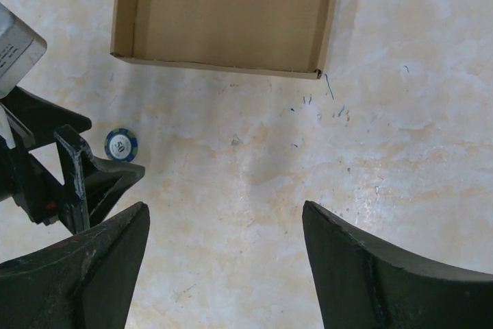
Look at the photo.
**in the image, relative to the round poker chip, is the plain brown corrugated-cardboard box at x=262, y=37 left or right?
Options: right | left**
right

**Where is the round poker chip vertically in the frame compared to the plain brown corrugated-cardboard box at x=262, y=37, up or down?
Options: down | up**
down

